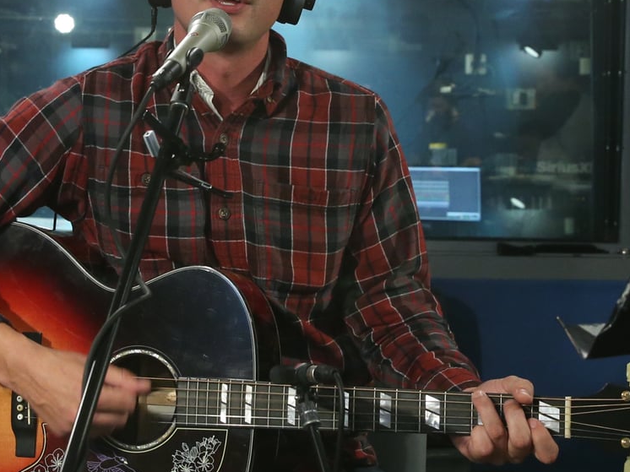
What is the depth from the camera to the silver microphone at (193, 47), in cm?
142.2
